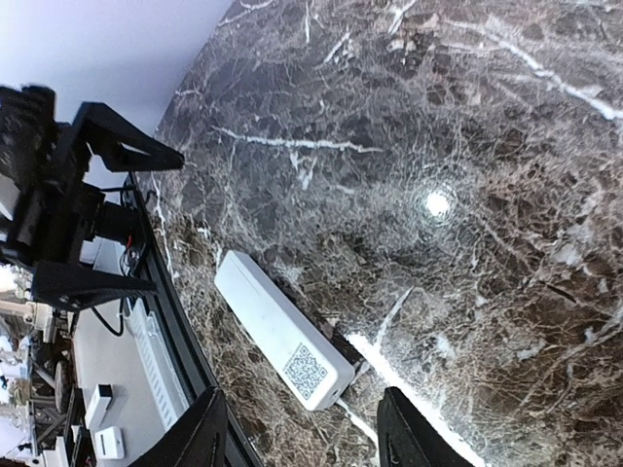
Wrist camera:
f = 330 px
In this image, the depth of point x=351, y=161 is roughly 9.3 inches.
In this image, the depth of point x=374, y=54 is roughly 9.7 inches.
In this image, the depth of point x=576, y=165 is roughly 5.1 inches.
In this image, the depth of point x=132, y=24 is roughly 19.8 inches.
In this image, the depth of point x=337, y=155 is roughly 9.8 inches.
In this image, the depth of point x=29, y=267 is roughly 6.1 inches.
